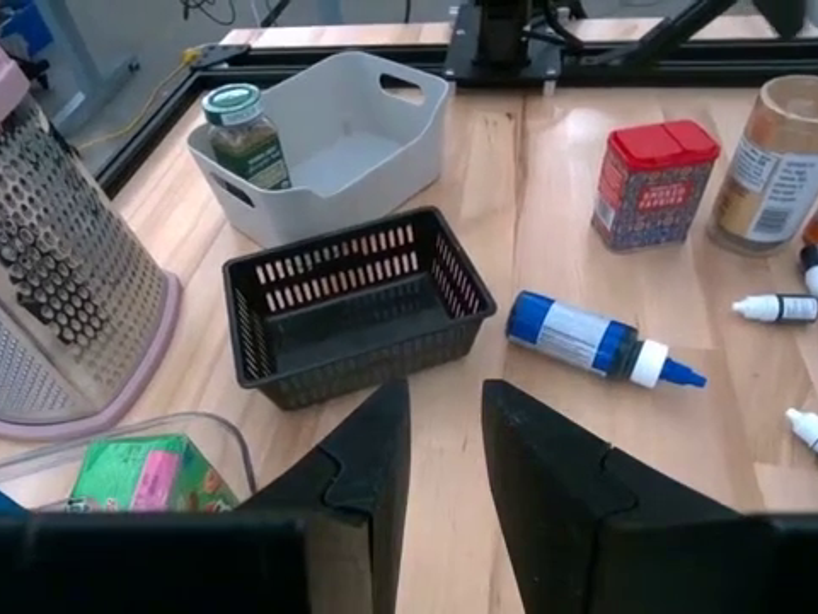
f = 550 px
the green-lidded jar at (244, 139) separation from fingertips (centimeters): 37.7
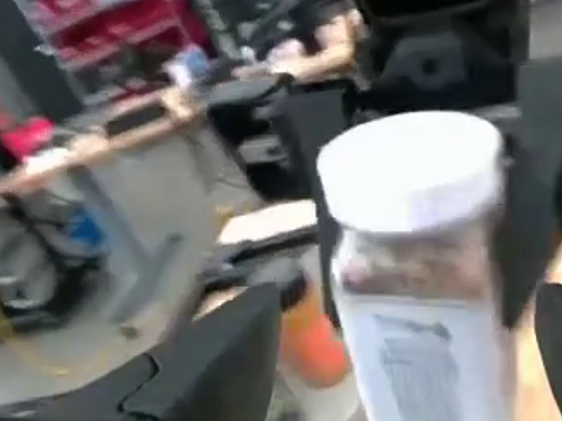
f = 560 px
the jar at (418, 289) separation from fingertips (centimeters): 2.7
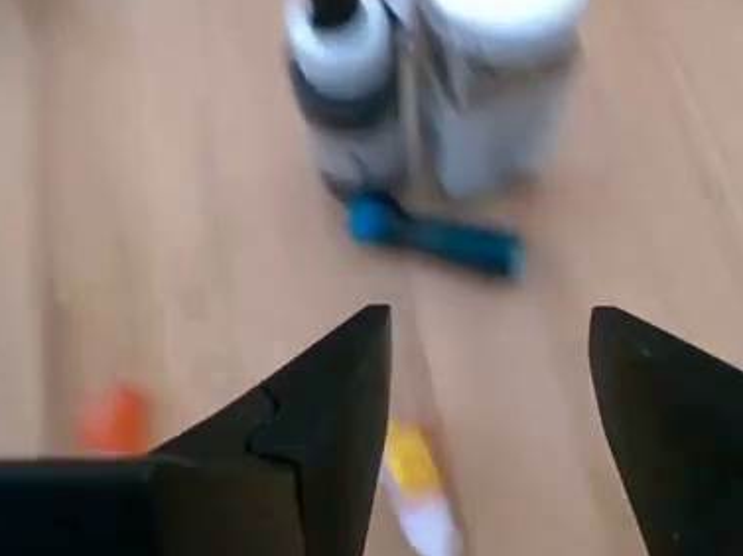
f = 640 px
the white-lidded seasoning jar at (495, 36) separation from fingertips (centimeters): 9.2
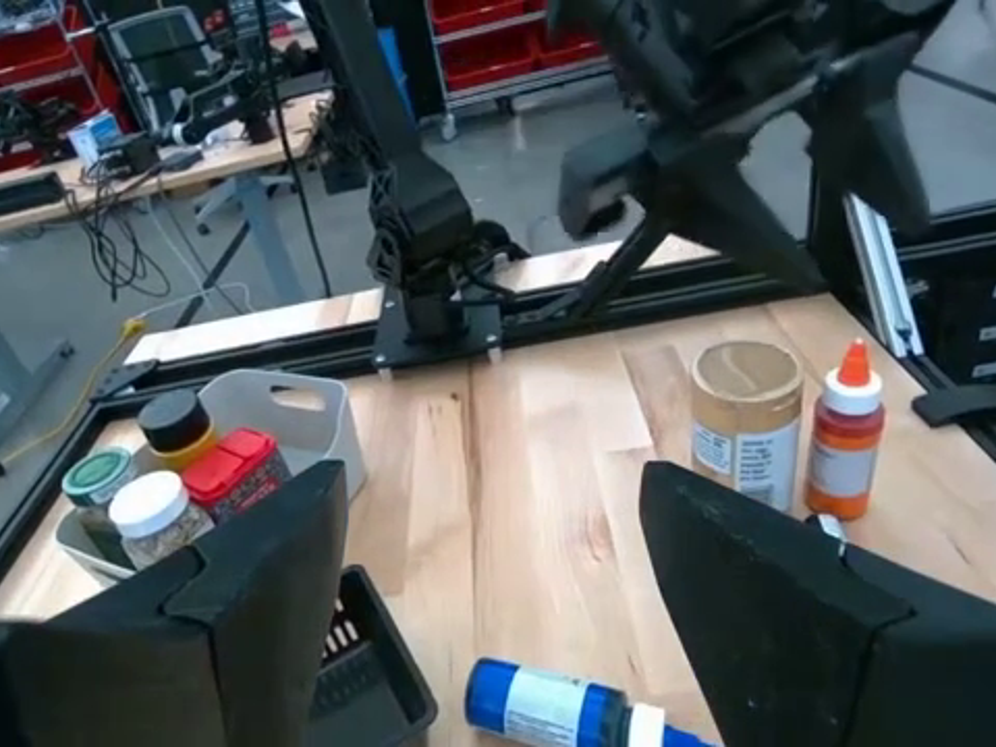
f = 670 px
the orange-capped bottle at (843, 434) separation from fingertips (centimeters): 34.4
